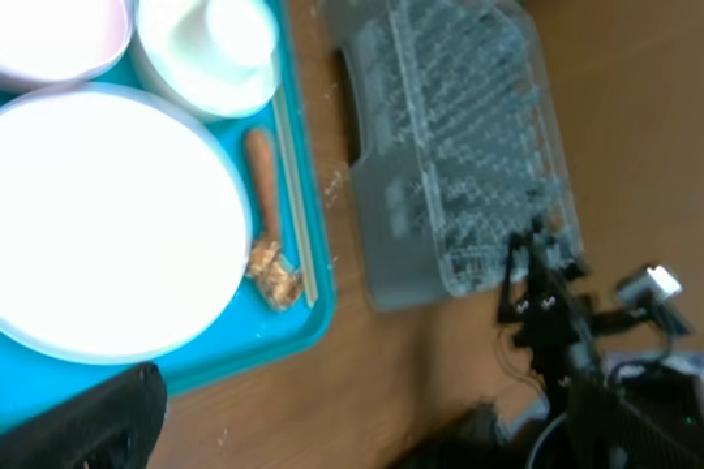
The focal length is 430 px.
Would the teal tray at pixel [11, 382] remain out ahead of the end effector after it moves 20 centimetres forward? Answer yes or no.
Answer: No.
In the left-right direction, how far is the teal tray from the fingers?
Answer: Left by 20.5 centimetres.
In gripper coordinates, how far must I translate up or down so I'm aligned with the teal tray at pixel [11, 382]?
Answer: Down by 11.1 centimetres.
